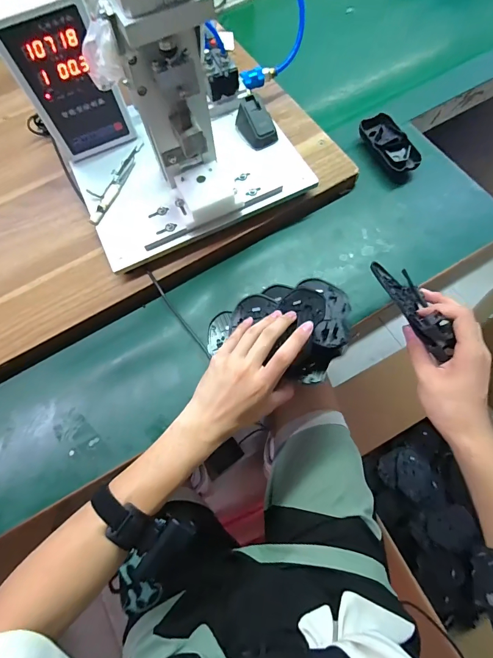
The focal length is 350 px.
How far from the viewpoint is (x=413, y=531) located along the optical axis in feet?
2.676

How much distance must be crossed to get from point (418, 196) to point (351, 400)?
1.616 feet

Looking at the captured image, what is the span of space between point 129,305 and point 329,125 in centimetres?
44.3

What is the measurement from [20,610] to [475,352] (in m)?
0.478

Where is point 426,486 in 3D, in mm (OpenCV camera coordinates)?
(418, 366, 825)

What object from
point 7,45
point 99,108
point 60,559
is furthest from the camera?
point 99,108

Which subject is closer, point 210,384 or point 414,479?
point 210,384

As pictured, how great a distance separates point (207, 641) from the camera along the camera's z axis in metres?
0.414

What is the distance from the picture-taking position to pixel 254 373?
1.214 feet

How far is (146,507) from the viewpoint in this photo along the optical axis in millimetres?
354

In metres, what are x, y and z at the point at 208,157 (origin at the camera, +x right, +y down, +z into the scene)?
(-0.048, -0.221, 0.456)

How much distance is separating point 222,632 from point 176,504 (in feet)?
0.670

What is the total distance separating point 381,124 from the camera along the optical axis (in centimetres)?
55.2

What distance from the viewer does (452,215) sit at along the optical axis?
0.526 m

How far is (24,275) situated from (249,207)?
0.324 metres

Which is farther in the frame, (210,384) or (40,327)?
(40,327)

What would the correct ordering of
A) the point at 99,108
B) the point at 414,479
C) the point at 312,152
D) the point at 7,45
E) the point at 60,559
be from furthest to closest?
the point at 414,479 → the point at 312,152 → the point at 99,108 → the point at 7,45 → the point at 60,559

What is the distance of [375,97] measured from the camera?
60.7cm

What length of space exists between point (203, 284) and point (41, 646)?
16.33 inches

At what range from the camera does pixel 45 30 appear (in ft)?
1.274

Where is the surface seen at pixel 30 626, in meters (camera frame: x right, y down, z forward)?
(-0.185, 0.255, 0.304)

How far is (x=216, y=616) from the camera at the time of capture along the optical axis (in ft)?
1.490

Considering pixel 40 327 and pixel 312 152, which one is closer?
pixel 40 327
